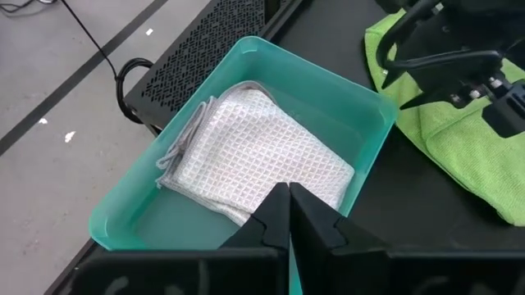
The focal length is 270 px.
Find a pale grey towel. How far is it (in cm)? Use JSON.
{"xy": [255, 152], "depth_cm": 28.1}
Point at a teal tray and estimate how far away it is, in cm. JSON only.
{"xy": [329, 78], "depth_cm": 28.6}
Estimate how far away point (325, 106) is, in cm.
32.6
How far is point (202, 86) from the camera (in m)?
0.270
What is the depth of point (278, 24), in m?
0.384
